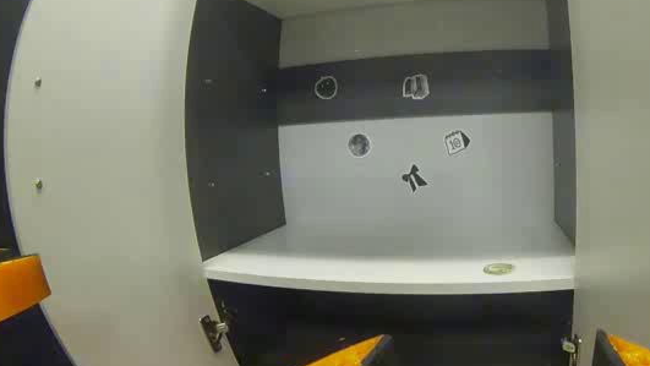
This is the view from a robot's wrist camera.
[request] dist the shelf at 393,267 to the spot at pixel 475,127 (cm)? Digits only.
[reply] 31.7
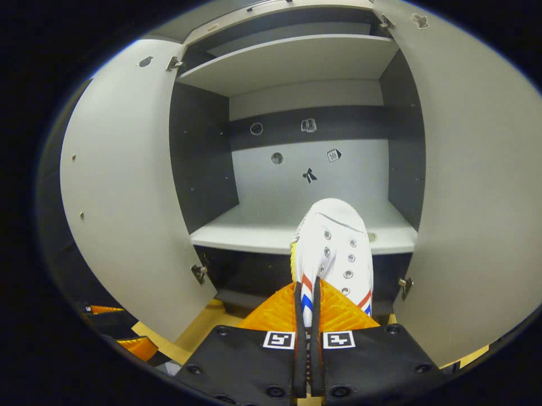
[request] dist the spot at pixel 350,312 to the white canvas shoe at 334,248 (cm)? Digits only.
[reply] 7.8
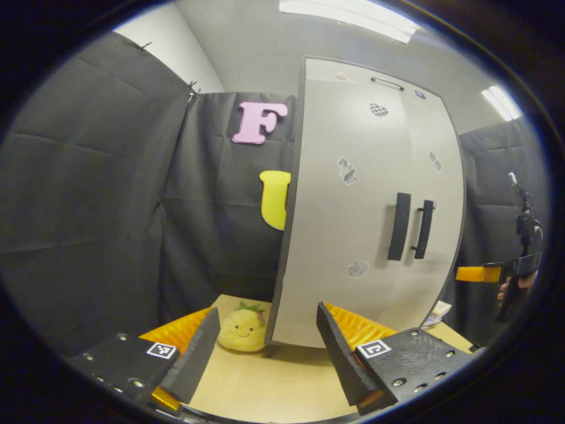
[request] dist the smiling plush toy at 242,330 to the spot at pixel 319,285 (cm)? Digits only.
[reply] 39.6
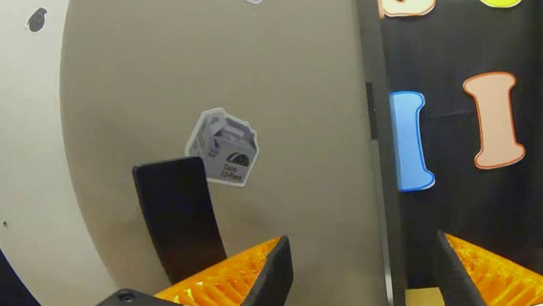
[request] dist the spot at pixel 481,197 to the spot at pixel 469,180 (cm)? Digits only.
[reply] 6.8
